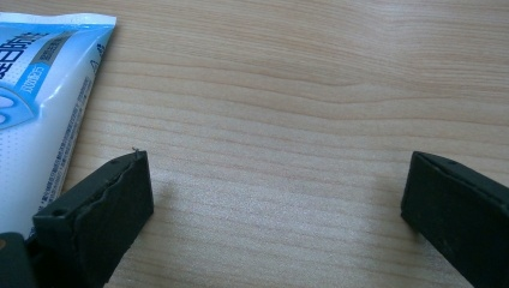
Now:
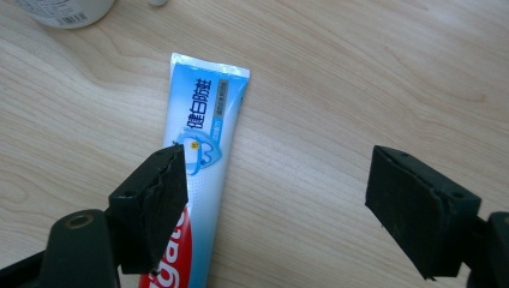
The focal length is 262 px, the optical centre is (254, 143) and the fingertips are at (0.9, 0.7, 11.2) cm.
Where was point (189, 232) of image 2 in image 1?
out of view
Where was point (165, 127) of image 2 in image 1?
out of view
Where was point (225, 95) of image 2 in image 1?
[64, 40]
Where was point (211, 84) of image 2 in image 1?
[46, 36]
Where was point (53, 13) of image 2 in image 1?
out of view
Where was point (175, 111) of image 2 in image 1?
out of view
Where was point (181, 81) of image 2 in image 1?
out of view
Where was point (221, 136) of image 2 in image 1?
[43, 86]
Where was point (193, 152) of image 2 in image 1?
out of view
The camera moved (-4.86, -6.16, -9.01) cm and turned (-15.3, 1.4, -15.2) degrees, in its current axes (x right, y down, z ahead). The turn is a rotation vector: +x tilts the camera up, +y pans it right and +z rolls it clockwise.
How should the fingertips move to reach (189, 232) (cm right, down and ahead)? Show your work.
Match in image 1: out of view, so can't triangulate
Estimated depth ≈ 15.3 cm
Right of the camera = (x - centre x) * depth / focal length = (189 - 254) * 15.3 / 262 = -3.8 cm
Down from the camera = (y - centre y) * depth / focal length = (232 - 143) * 15.3 / 262 = 5.2 cm
Offset = (right, down, depth) - fingertips = (-3.8, 5.2, 15.3) - (0.9, 0.7, 11.2) = (-4.7, 4.5, 4.1) cm
Between the fingers? no
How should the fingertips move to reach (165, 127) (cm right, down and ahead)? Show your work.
Match in image 1: out of view, so can't triangulate
Estimated depth ≈ 17.4 cm
Right of the camera = (x - centre x) * depth / focal length = (165 - 254) * 17.4 / 262 = -5.9 cm
Down from the camera = (y - centre y) * depth / focal length = (127 - 143) * 17.4 / 262 = -1.1 cm
Offset = (right, down, depth) - fingertips = (-5.9, -1.1, 17.4) - (0.9, 0.7, 11.2) = (-6.8, -1.8, 6.2) cm
Between the fingers? no
